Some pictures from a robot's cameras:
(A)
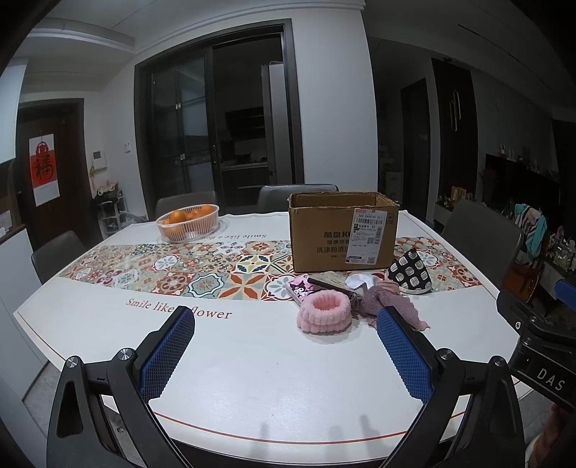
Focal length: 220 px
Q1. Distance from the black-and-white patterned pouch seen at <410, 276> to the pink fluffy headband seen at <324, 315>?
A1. 0.210 m

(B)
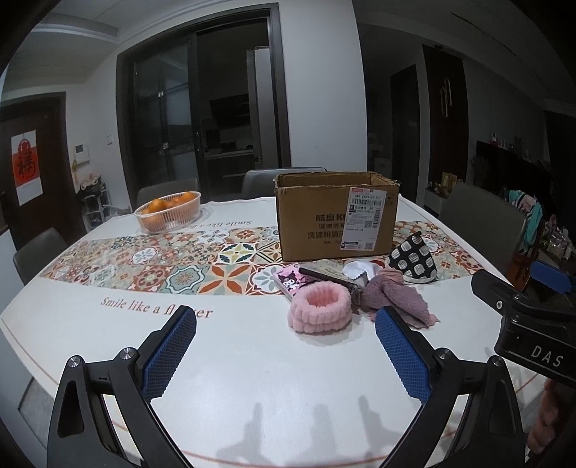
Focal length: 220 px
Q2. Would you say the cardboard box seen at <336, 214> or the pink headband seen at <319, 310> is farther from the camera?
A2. the cardboard box

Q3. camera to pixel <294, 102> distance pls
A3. 1.351 m

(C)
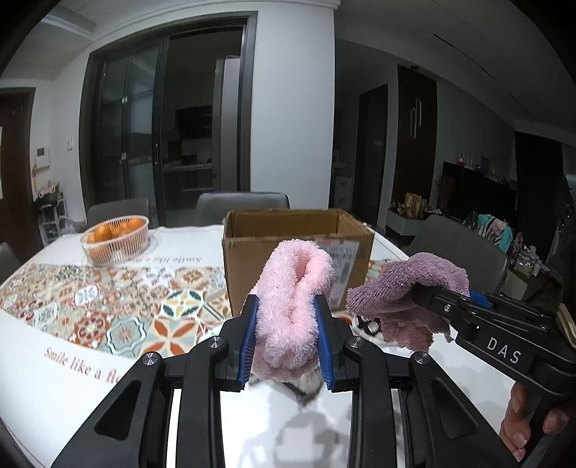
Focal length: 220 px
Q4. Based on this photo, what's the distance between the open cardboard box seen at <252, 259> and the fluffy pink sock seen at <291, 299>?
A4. 0.202 m

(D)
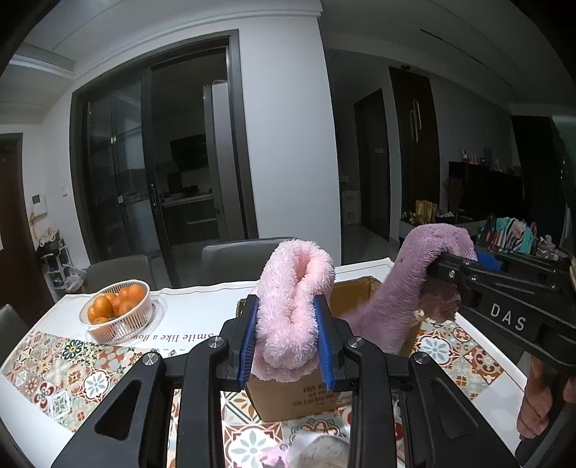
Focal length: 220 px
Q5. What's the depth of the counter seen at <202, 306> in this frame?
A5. 0.581 m

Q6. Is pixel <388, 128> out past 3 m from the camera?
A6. no

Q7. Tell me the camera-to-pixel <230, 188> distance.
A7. 1.514 m

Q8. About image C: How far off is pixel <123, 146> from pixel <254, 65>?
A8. 1.217 m

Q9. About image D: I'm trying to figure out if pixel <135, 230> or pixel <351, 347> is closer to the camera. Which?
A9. pixel <351, 347>

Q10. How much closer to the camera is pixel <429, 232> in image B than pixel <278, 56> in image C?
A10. 0.620 m

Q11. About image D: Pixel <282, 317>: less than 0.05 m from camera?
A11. no

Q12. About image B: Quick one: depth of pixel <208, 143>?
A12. 3.522 m

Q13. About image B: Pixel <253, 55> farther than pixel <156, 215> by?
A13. 0.757 m

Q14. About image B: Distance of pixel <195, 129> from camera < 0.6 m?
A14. no

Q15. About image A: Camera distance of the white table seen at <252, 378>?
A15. 0.258 m

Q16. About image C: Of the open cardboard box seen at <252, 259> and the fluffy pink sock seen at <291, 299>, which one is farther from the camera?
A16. the open cardboard box

